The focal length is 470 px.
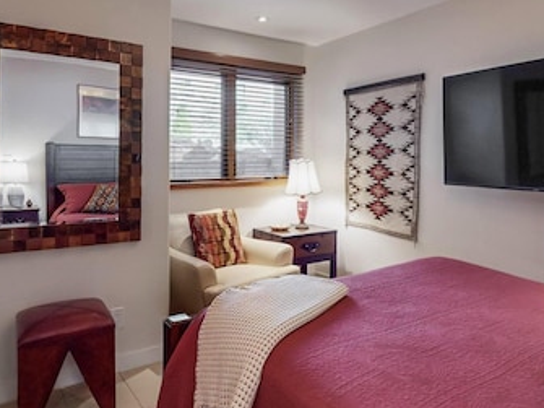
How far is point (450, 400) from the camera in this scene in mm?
1088

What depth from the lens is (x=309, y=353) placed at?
140cm

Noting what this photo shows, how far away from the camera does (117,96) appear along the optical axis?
282 centimetres

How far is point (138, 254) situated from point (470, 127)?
218cm

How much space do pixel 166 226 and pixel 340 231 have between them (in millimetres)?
1836

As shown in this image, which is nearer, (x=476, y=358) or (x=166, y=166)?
(x=476, y=358)

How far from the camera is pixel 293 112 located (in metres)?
4.64

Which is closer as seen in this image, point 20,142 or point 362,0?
point 20,142

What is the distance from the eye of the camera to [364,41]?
3.94 metres

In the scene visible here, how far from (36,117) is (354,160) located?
2417 millimetres

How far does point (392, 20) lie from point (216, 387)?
3160 millimetres

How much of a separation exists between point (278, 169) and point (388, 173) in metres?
1.24

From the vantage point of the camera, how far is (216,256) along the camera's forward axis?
3.67 m

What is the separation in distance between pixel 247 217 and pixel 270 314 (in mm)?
2830

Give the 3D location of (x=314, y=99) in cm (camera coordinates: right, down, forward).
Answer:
(43, -104, 459)

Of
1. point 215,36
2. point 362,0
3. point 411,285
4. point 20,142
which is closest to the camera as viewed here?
point 411,285

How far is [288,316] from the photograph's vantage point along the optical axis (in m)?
1.59

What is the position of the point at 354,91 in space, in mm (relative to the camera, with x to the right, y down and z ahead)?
(734, -988, 4001)

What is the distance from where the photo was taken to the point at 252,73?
4351 mm

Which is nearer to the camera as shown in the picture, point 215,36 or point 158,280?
point 158,280

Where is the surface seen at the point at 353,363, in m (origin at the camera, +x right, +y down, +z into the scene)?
(0.23, 0.43, 1.32)

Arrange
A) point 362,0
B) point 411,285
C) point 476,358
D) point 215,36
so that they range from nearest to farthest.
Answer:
1. point 476,358
2. point 411,285
3. point 362,0
4. point 215,36

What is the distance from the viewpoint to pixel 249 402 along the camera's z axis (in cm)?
137
